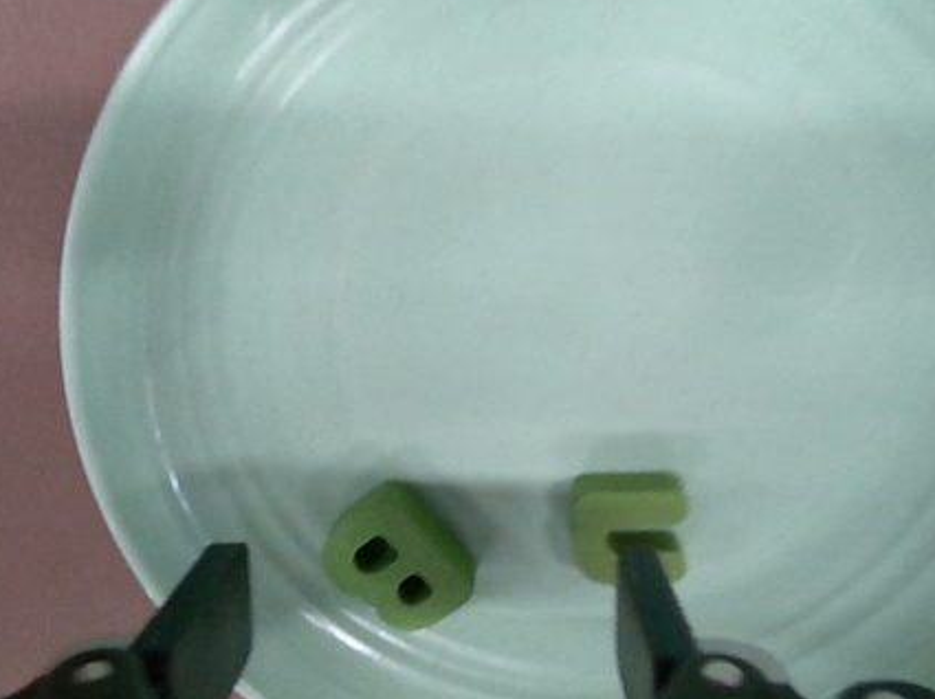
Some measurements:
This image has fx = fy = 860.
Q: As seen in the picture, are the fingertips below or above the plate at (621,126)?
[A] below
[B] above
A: A
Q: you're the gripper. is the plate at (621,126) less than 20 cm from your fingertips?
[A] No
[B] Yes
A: B
